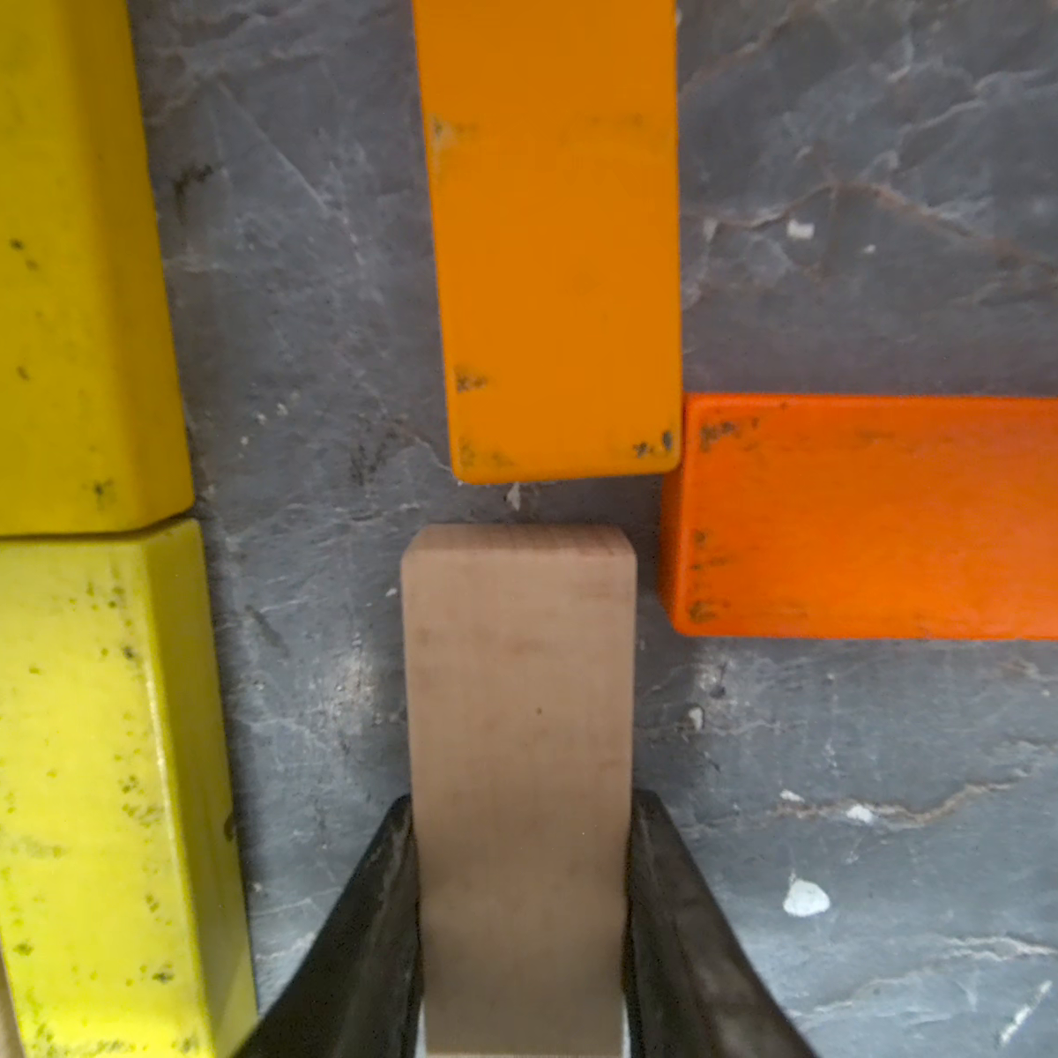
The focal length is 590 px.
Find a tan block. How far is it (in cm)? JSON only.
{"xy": [517, 659], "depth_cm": 7.5}
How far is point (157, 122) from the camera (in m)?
0.08
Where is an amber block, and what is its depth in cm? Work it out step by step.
Location: (553, 238)
Endpoints: (435, 242), (679, 238)
Size in pixels = sqrt((679 - 435)^2 + (242 - 238)^2) = 244 px
True size ≈ 2.8 cm
Distance = focal length * true size / size in pixels = 590 * 2.8 / 244 = 6.8 cm
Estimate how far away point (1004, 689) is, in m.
0.09
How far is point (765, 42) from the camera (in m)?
0.07
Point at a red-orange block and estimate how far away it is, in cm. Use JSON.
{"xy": [1009, 517], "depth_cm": 7.2}
